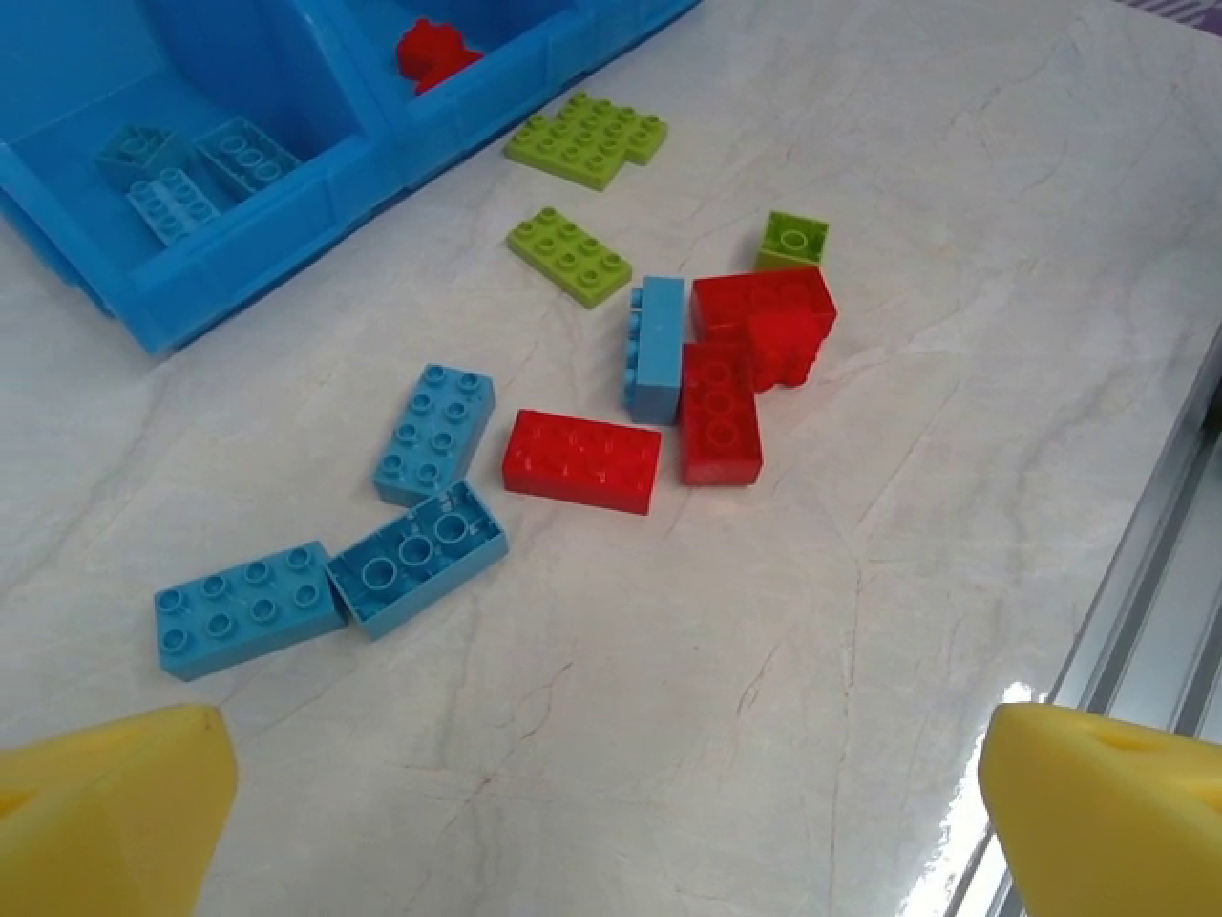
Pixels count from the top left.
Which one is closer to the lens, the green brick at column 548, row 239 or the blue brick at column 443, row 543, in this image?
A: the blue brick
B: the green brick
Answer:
A
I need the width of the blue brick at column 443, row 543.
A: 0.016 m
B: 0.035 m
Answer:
B
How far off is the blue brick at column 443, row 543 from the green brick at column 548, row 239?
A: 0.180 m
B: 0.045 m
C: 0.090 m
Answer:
A
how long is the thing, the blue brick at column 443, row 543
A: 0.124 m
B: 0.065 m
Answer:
B
